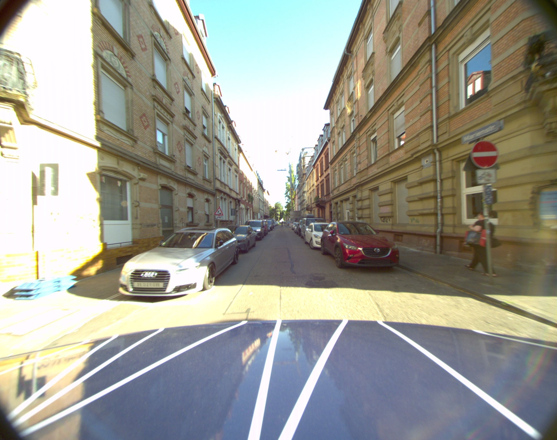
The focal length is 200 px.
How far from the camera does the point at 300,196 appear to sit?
59903 millimetres

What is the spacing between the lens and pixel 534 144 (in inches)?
189

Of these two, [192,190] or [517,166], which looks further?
[192,190]

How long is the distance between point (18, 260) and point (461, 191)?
41.6 ft

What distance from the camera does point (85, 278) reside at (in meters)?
5.59

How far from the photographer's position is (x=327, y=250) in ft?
26.4

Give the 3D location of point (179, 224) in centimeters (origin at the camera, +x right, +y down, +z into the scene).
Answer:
(-561, 14, 1097)

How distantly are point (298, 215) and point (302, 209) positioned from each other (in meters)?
1.98

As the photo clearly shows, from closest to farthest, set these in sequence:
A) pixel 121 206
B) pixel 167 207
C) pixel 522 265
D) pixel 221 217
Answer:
1. pixel 522 265
2. pixel 121 206
3. pixel 167 207
4. pixel 221 217

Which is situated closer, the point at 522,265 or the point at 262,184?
the point at 522,265

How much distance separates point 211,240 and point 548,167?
878cm

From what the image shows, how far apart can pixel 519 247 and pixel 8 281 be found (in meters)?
12.1

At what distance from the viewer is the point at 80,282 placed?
5.44 metres

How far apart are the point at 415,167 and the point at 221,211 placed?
13.4 meters

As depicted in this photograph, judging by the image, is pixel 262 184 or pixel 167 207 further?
pixel 262 184

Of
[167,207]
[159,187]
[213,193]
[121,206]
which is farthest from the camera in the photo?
[213,193]

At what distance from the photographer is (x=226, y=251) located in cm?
631

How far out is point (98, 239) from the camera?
6066mm

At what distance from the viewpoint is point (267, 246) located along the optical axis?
13.4 m

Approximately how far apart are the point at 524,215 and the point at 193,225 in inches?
546

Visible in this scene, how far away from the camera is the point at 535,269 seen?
477cm

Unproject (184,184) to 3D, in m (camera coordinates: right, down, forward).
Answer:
(-5.48, -2.19, 11.22)

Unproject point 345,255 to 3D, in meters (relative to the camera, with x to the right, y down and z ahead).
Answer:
(1.95, 0.98, 5.79)
